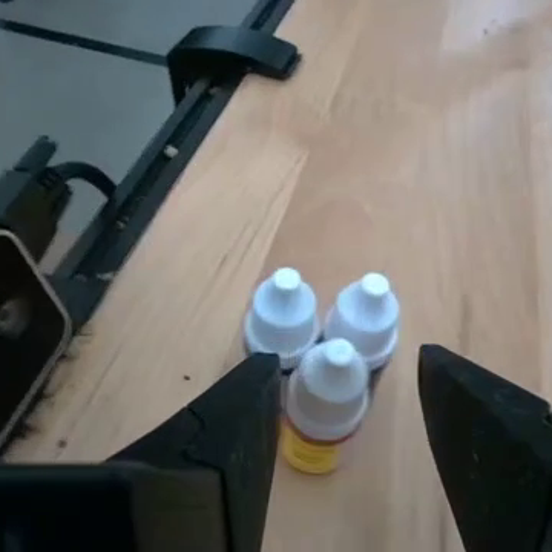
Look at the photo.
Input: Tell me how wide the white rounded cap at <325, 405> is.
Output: 1.7 cm
